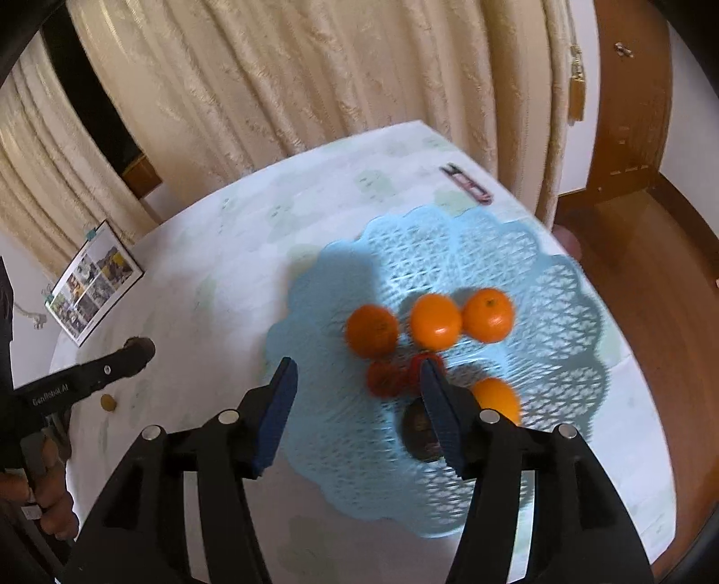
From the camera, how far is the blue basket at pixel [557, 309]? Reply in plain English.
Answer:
The blue basket at pixel [557, 309] sits 150mm from the camera.
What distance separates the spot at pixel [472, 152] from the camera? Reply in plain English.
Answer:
Looking through the camera, the spot at pixel [472, 152] is about 703mm away.
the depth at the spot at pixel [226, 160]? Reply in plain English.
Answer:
The spot at pixel [226, 160] is at a depth of 553mm.
